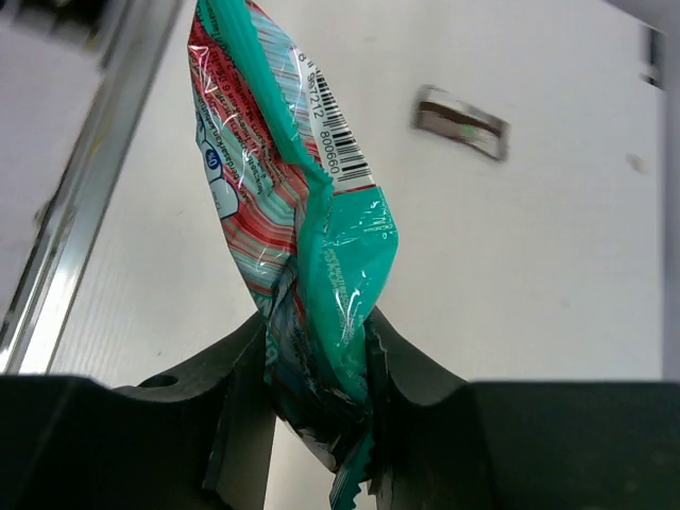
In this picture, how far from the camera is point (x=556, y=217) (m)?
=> 0.546
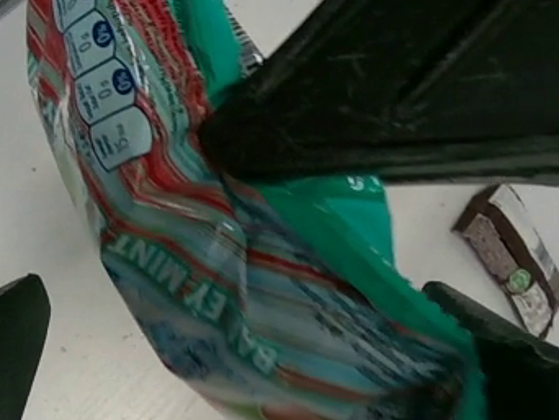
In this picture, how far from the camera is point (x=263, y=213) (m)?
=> 0.114
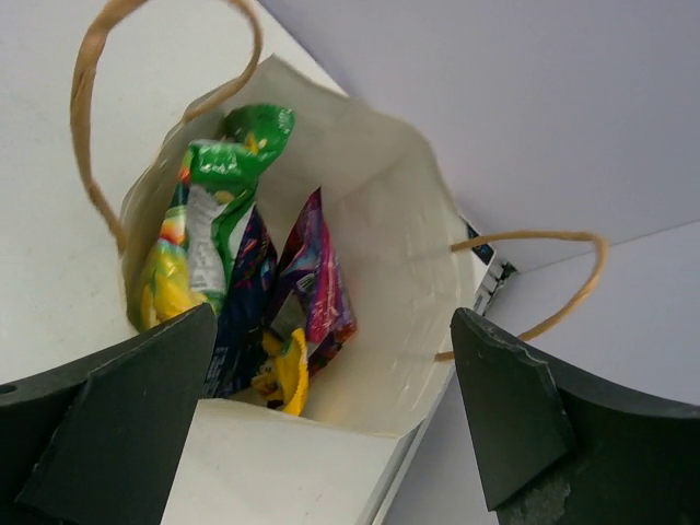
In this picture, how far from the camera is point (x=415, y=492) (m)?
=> 0.502
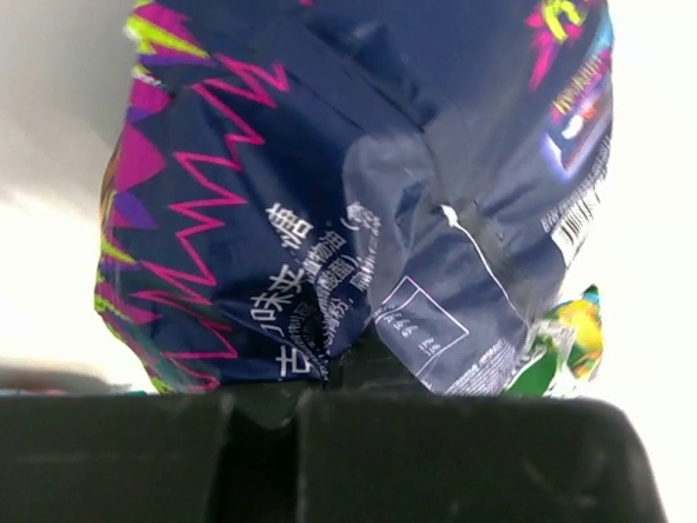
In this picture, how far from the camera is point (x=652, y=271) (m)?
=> 0.587
